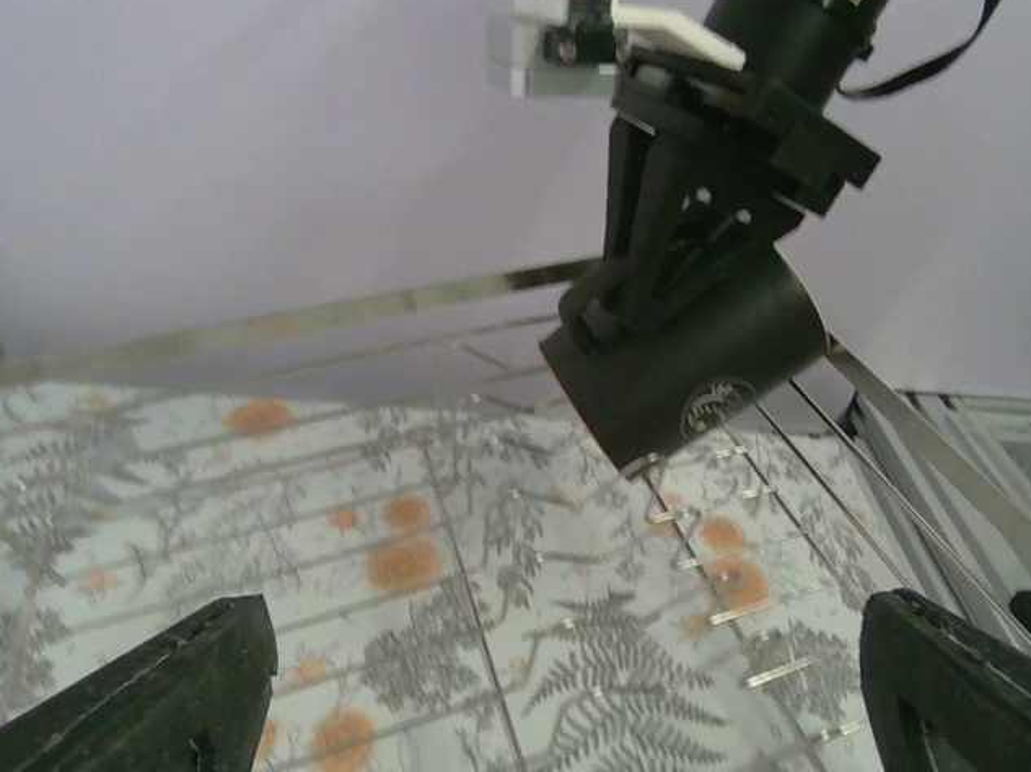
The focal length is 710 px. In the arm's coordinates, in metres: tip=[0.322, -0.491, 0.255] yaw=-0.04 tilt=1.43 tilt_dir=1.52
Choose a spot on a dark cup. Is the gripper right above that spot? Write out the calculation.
Dark cup: at (665, 385)
Where the gripper would land: below the image
Error right in the image: about 0.051 m
Error up in the image: about 0.192 m
Image right, in the arm's axes = (cos(yaw), sin(yaw)) = (cos(-0.04), sin(-0.04)) = (0.999, -0.040)
Image up, in the arm's axes = (-sin(yaw), cos(yaw)) = (0.040, 0.999)
Move = error right * image right + error up * image up = 0.051 * (0.999, -0.040) + 0.192 * (0.040, 0.999) = (0.059, 0.190) m
Target = tip + move = (0.322, -0.491) + (0.059, 0.190) = (0.381, -0.301) m
Distance to move = sqrt(0.059^2 + 0.190^2) = 0.199 m
Lined up (within 0.02 m)? 0.199 >= 0.02, so no
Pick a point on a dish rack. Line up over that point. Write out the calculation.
Dish rack: at (544, 616)
Where the gripper would land: below the image
Error right in the image: about 0.010 m
Error up in the image: about 0.193 m
Image right, in the arm's axes = (cos(yaw), sin(yaw)) = (cos(-0.04), sin(-0.04)) = (0.999, -0.040)
Image up, in the arm's axes = (-sin(yaw), cos(yaw)) = (0.040, 0.999)
Move = error right * image right + error up * image up = 0.010 * (0.999, -0.040) + 0.193 * (0.040, 0.999) = (0.018, 0.192) m
Target = tip + move = (0.322, -0.491) + (0.018, 0.192) = (0.340, -0.299) m
Distance to move = sqrt(0.018^2 + 0.192^2) = 0.193 m
Lined up before moving (within 0.02 m)? 0.193 >= 0.02, so no
